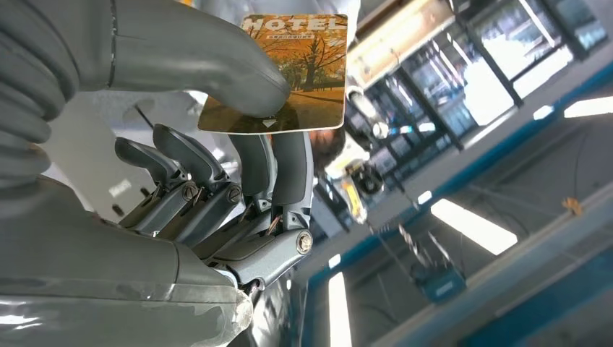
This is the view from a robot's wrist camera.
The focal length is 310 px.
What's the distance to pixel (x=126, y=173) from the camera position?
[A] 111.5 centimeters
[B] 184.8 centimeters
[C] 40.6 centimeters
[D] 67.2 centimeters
A
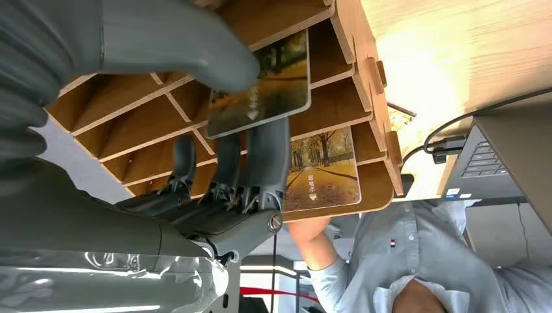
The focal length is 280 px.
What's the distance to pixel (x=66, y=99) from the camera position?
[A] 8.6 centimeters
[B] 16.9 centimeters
B
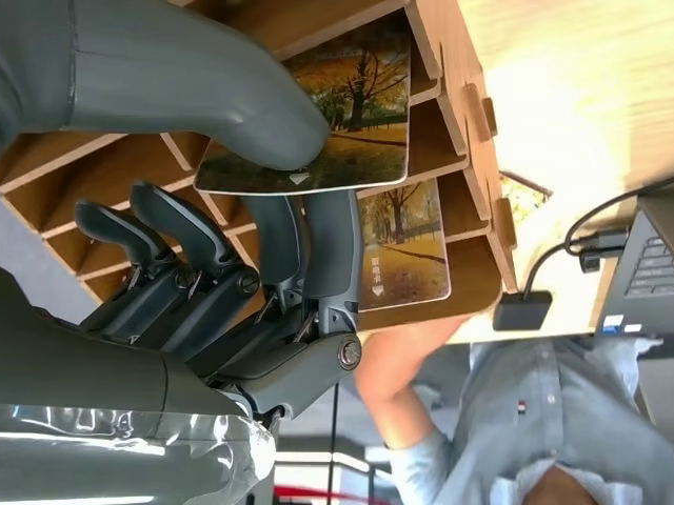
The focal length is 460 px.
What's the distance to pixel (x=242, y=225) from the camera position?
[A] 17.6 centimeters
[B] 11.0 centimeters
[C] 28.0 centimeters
A
